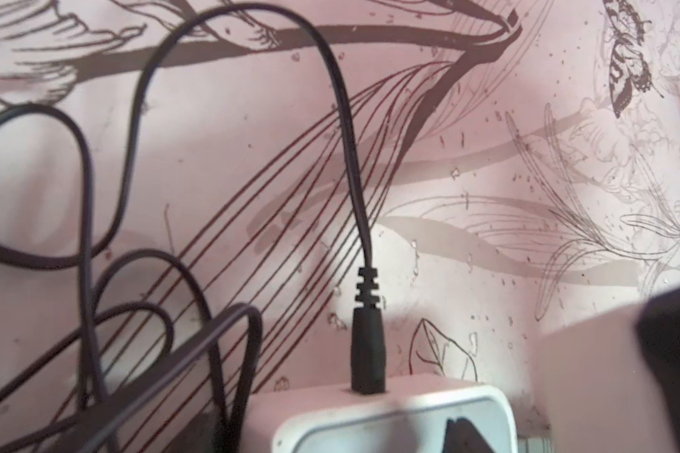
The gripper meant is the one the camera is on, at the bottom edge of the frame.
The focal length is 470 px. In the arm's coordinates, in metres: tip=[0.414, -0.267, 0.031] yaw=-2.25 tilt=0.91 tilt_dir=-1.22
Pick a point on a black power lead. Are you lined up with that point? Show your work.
Black power lead: at (366, 342)
Going straight down, the gripper lands at: (328, 448)
Error right in the picture ≈ 0.013 m
Error up in the picture ≈ 0.018 m
Picture right, in the arm's axes = (cos(yaw), sin(yaw)) = (cos(-2.25), sin(-2.25)) = (-0.628, -0.778)
Picture up, in the arm's axes = (-sin(yaw), cos(yaw)) = (0.778, -0.628)
Move = error right × picture right + error up × picture up = 0.013 × (-0.628, -0.778) + 0.018 × (0.778, -0.628) = (0.006, -0.021) m
New position = tip + move = (0.414, -0.267) + (0.006, -0.021) = (0.420, -0.288) m
Distance to move = √(0.006² + (-0.021)²) = 0.022 m
Lined up (within 0.02 m)? 0.022 ≥ 0.02, so no
